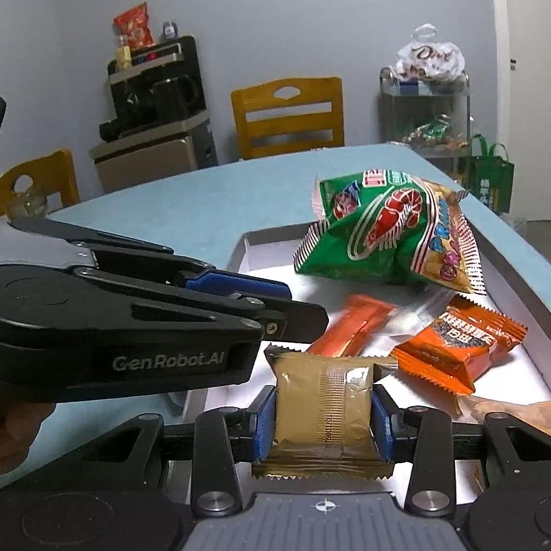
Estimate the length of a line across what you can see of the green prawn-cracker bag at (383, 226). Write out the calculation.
Physical size ≈ 11.1 cm
Edges: (317, 219), (474, 236)
Size in pixels = √((474 − 317)² + (236 − 219)²) = 158 px
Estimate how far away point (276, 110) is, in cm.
135.5
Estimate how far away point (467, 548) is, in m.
0.04
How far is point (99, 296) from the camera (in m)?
0.09
